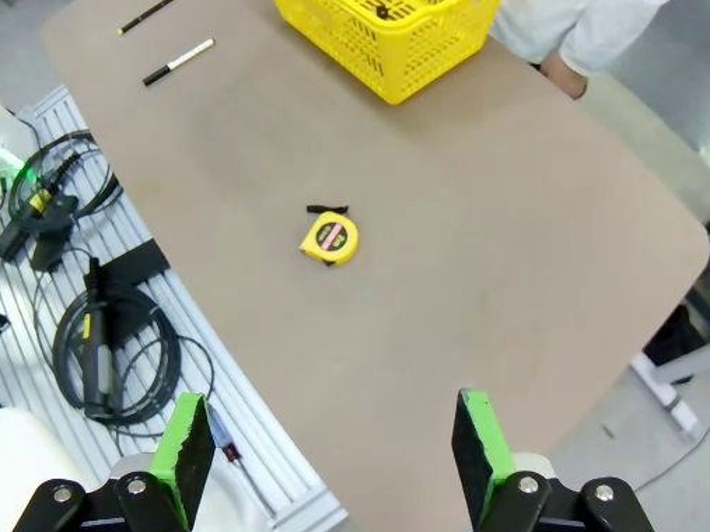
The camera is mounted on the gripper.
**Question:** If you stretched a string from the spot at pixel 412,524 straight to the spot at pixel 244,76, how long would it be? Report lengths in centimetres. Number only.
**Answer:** 69.0

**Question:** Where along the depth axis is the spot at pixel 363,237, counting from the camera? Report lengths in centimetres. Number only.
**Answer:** 63.6

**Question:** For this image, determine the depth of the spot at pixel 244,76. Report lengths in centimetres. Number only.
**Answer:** 77.6

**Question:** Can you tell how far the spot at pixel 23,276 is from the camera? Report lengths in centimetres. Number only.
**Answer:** 88.8

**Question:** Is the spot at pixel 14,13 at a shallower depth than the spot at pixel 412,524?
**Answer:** No

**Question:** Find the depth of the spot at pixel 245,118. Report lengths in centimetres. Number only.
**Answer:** 74.4

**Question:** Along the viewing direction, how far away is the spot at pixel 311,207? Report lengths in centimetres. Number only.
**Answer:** 65.6

